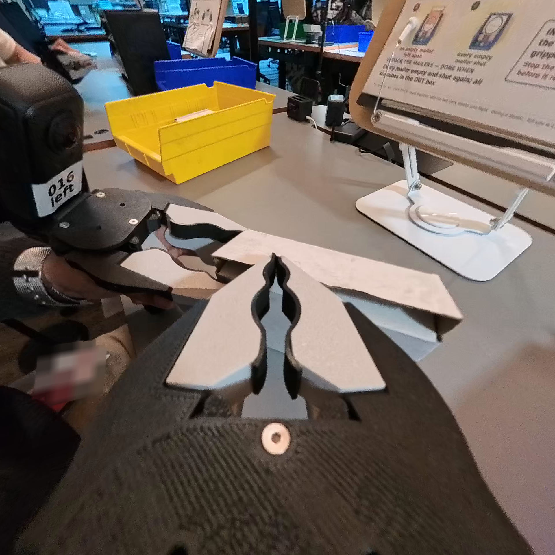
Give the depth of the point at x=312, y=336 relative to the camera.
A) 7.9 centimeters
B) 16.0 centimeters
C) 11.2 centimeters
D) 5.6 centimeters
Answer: A) 7.9 centimeters
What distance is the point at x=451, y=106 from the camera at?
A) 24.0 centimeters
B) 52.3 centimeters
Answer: A) 24.0 centimeters
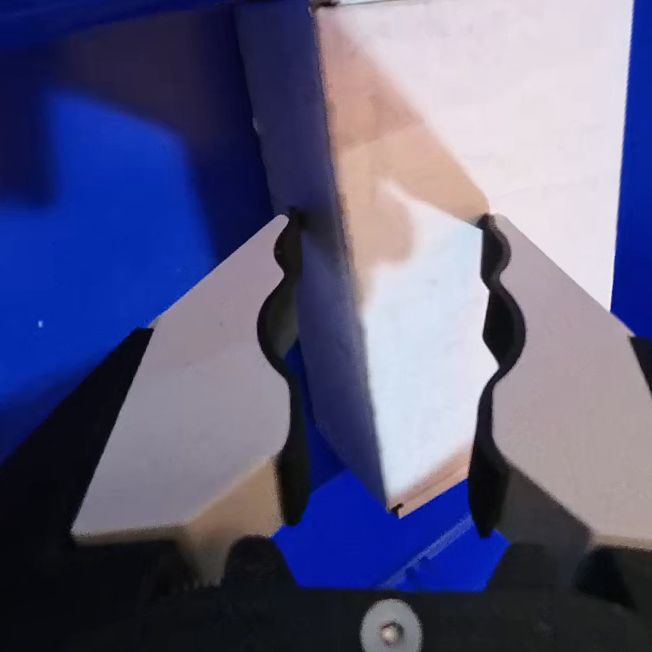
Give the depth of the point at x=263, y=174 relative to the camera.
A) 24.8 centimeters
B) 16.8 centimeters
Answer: B) 16.8 centimeters
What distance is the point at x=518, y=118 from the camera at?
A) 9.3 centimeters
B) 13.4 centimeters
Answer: B) 13.4 centimeters
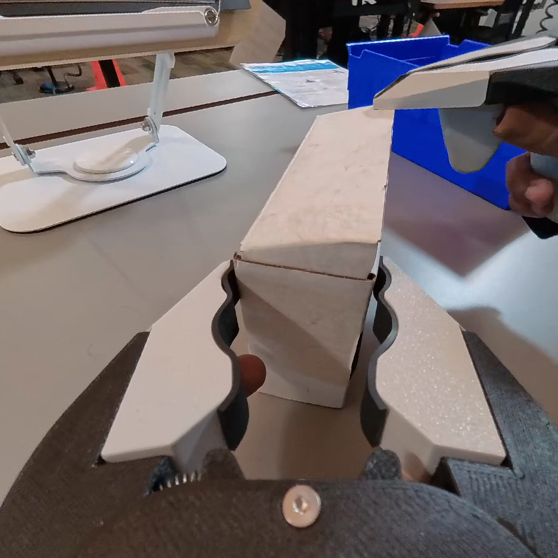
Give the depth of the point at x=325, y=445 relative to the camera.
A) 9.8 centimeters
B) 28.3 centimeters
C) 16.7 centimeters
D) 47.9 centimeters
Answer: C) 16.7 centimeters
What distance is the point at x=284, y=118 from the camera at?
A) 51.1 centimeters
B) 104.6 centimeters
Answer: A) 51.1 centimeters
